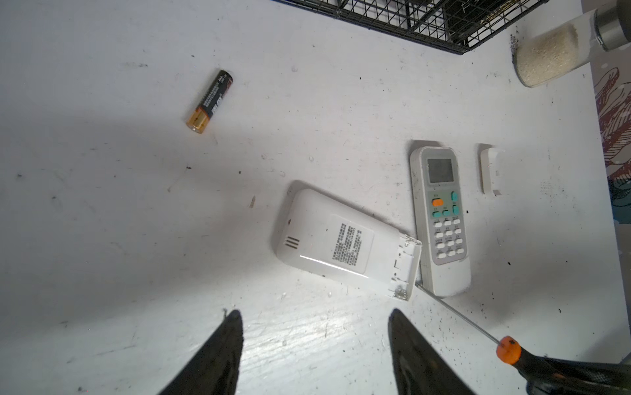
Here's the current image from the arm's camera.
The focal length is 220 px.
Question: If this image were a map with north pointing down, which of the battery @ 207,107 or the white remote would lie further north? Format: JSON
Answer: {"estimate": "the white remote"}

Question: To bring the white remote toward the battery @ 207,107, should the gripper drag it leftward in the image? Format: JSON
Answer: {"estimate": "yes"}

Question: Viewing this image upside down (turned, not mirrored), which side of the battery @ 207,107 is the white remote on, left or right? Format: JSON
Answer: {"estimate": "left"}

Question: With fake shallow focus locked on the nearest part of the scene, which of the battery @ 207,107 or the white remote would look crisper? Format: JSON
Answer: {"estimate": "the battery"}

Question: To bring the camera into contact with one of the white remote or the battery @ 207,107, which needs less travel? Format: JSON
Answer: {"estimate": "the battery"}

